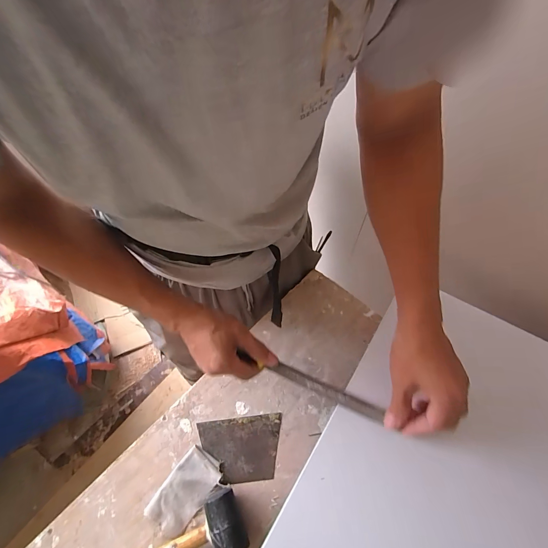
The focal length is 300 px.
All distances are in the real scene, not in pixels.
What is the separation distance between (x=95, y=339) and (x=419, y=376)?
126.7 centimetres

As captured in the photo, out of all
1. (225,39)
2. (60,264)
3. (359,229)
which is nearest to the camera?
(225,39)

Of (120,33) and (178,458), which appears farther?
(178,458)

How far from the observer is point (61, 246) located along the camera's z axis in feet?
1.180

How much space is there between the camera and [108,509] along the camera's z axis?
1.399 feet

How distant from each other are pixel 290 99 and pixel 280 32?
4.2 cm

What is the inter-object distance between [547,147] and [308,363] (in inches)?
17.59

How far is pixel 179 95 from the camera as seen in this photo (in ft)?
0.711

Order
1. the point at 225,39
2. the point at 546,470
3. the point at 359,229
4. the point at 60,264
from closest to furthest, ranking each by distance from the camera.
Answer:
the point at 225,39, the point at 60,264, the point at 546,470, the point at 359,229

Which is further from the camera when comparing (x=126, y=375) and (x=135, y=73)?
(x=126, y=375)

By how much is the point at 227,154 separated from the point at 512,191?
0.396m

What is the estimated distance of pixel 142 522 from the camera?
1.373 feet

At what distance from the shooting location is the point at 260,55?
204 mm

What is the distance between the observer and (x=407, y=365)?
0.350 metres

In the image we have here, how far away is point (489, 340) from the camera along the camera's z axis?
1.585ft

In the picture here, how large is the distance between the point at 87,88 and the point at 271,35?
117mm

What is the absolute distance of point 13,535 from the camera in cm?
95.0

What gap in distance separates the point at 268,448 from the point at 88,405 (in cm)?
112.7

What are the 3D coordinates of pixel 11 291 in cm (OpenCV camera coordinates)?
(-87.7, 6.6, 98.6)

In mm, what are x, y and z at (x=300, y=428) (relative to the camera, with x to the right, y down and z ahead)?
(47, 270, 488)

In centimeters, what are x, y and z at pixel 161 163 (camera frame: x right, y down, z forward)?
(-9.2, -8.8, 25.4)

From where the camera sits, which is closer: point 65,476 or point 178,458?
point 178,458

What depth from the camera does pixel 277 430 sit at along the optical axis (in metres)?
0.486
